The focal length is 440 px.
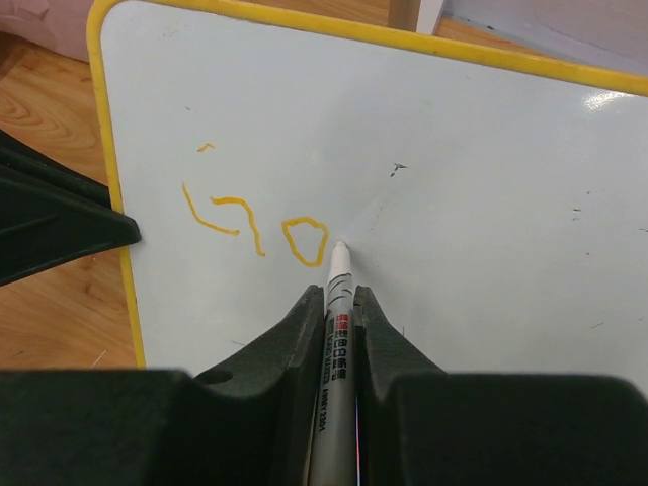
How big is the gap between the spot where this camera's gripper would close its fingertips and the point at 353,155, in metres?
0.063

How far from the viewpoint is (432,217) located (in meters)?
0.182

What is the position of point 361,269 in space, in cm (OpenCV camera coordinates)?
(1.8, 1.2, 20.3)

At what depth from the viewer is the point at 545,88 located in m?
0.147

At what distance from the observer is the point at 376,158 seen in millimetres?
177

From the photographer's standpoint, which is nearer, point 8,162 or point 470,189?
point 470,189

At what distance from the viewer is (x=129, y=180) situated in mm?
217

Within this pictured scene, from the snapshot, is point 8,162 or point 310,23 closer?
point 310,23

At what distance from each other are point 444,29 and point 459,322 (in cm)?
40.7

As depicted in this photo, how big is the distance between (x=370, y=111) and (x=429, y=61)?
29mm

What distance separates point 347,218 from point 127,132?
0.353 feet

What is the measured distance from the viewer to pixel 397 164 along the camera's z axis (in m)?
0.176

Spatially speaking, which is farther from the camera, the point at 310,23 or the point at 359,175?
the point at 359,175

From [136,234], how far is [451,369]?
0.174 meters

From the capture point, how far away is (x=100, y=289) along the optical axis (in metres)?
0.386

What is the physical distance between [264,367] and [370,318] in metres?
0.038

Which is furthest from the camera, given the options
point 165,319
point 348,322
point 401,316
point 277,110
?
point 165,319

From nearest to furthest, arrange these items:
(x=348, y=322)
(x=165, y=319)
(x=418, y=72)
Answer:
1. (x=348, y=322)
2. (x=418, y=72)
3. (x=165, y=319)

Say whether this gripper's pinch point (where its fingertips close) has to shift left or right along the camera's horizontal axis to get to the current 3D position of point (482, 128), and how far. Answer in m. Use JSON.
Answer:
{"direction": "right", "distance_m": 0.054}

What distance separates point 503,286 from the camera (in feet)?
0.611

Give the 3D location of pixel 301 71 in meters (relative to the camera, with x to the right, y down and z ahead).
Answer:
(-0.009, -0.067, 0.170)

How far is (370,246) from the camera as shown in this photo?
19.6 centimetres

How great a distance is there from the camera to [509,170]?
0.164 m

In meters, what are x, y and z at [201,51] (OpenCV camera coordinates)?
(-0.048, -0.077, 0.177)

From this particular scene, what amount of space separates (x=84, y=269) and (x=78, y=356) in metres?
0.075

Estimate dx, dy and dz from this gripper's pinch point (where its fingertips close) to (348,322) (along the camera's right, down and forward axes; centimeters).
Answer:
(0.1, 0.4, -2.6)

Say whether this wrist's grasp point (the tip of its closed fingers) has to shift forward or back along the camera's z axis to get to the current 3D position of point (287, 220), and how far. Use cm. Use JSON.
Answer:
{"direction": "forward", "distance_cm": 5.3}
